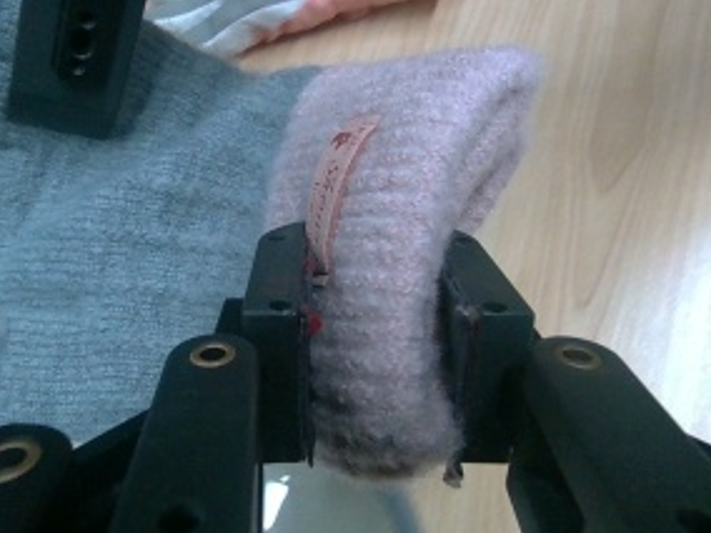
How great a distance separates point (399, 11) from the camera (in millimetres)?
339

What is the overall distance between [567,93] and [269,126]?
0.21m

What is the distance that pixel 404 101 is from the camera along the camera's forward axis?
0.10 m

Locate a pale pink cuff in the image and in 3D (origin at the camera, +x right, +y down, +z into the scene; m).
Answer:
[409, 188], at (0.009, -0.013, 0.094)

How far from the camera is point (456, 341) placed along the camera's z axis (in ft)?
0.27

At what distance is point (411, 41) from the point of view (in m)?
0.33

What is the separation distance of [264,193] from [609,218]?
0.19 meters

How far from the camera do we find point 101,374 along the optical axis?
0.350 feet

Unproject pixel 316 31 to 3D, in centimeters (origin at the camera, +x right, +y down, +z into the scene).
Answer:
(-2.6, -15.4, 35.0)

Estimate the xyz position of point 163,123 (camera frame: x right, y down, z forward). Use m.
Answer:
(-0.050, -0.037, 0.136)

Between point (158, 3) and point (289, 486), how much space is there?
325 millimetres

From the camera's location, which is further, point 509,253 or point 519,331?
point 509,253

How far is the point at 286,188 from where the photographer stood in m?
0.12

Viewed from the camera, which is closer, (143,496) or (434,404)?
(143,496)

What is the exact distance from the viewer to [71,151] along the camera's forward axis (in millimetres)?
133

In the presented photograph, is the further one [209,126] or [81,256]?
[209,126]

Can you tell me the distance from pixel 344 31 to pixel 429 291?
0.30 metres

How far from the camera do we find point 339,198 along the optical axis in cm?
9.9
